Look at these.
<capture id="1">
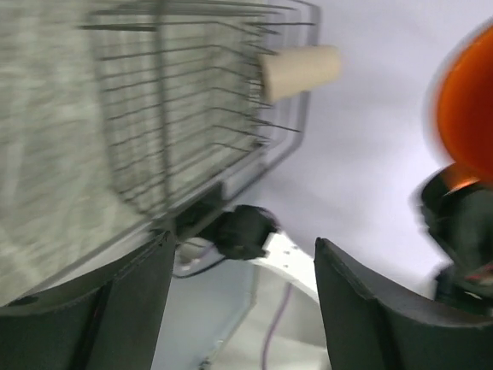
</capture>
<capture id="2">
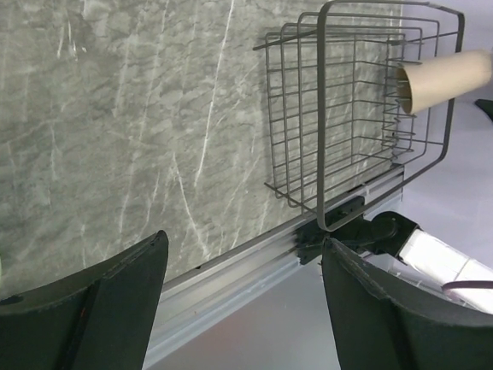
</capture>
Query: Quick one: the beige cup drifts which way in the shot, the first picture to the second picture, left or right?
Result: right
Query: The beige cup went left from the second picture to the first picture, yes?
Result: yes
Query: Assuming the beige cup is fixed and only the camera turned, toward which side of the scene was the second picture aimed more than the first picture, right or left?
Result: left
